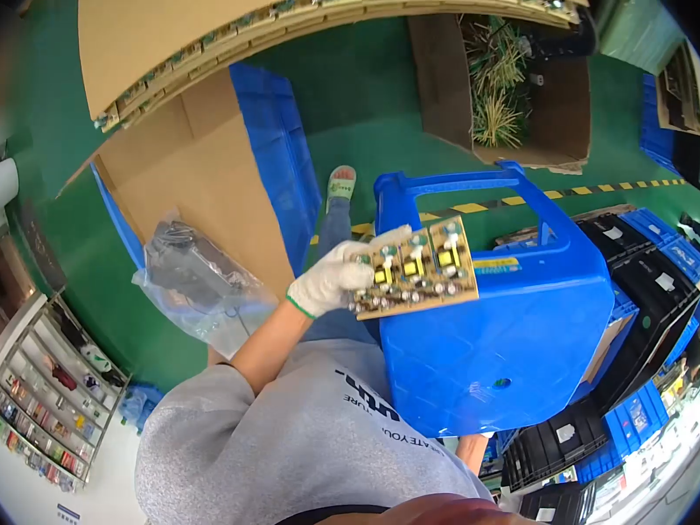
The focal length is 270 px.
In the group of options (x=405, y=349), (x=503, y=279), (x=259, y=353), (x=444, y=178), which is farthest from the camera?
(x=444, y=178)

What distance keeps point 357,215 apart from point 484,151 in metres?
0.497

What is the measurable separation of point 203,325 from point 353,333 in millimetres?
373

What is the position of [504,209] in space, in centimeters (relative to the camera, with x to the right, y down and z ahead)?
(67.0, -22.8, 102.3)

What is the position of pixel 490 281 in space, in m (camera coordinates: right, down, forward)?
(0.140, 0.019, 0.242)

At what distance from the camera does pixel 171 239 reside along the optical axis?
476 millimetres

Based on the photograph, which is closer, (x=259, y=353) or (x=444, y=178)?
(x=259, y=353)

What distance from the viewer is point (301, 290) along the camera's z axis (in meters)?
0.312

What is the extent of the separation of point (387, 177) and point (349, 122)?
367 mm

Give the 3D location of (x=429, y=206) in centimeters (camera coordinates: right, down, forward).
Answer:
(31.7, -22.4, 102.7)

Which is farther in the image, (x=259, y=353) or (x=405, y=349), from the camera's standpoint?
(x=259, y=353)

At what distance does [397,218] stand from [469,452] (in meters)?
0.422

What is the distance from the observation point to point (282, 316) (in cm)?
32.6

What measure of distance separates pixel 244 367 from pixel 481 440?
398 millimetres

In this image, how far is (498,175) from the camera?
469 mm

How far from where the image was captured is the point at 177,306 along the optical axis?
0.548 meters

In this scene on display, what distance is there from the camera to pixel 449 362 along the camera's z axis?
0.274 meters

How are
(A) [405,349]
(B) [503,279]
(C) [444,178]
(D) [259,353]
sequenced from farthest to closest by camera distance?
(C) [444,178] > (D) [259,353] > (A) [405,349] > (B) [503,279]

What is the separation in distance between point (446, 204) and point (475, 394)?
0.858 m

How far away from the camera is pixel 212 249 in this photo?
1.706ft

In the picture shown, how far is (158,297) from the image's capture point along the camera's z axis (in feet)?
1.714

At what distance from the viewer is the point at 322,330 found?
492mm
